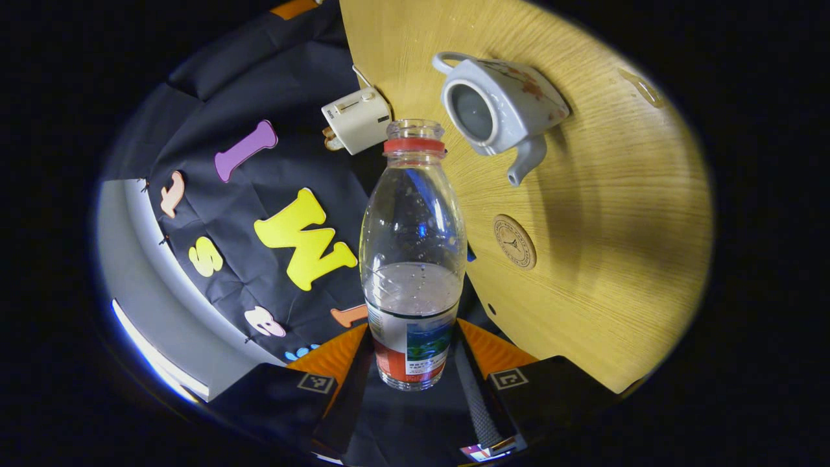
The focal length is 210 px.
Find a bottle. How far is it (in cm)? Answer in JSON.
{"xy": [413, 235], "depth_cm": 9.5}
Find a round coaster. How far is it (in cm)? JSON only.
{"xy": [511, 235], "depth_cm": 27.3}
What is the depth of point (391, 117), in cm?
41.6
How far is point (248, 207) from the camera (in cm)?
61.0
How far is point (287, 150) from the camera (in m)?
0.581
